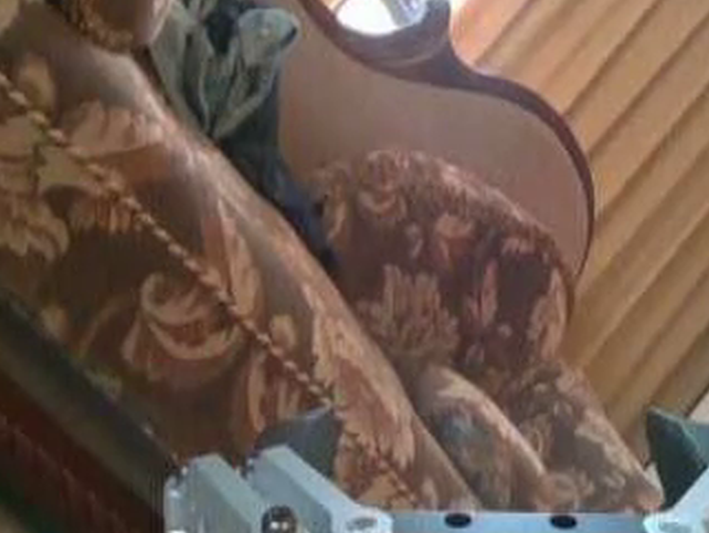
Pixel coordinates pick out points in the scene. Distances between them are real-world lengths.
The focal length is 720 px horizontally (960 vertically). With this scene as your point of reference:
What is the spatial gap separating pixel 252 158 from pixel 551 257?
33.69 inches

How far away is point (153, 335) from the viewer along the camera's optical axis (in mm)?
949

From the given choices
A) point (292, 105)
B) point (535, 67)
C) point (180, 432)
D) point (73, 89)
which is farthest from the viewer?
point (535, 67)

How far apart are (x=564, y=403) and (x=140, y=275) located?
1.268m

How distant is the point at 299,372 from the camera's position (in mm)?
1027

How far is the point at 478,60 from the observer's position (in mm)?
2556

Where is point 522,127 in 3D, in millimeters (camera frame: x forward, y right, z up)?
(2086, 502, 311)

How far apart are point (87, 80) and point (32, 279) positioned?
0.611 ft

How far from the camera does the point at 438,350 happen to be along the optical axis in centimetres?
175.2

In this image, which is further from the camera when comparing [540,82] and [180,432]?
[540,82]

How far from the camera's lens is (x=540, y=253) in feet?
6.203

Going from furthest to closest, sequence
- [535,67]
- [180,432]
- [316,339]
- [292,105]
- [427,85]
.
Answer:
1. [535,67]
2. [427,85]
3. [292,105]
4. [316,339]
5. [180,432]

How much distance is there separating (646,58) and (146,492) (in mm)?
2310

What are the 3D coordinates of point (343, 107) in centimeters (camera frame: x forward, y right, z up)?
(184.9, -2.3, 30.7)

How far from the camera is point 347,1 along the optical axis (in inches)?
93.60

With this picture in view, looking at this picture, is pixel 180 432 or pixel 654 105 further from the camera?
pixel 654 105

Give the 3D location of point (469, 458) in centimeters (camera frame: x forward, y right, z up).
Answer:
(138.7, 22.4, -27.5)

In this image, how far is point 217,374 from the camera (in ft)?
3.228

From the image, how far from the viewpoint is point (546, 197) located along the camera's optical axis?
84.44 inches

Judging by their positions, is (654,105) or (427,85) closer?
(427,85)

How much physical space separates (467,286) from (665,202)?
1.545 meters

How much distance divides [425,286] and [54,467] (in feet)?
2.935

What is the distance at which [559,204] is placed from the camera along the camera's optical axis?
2174 millimetres
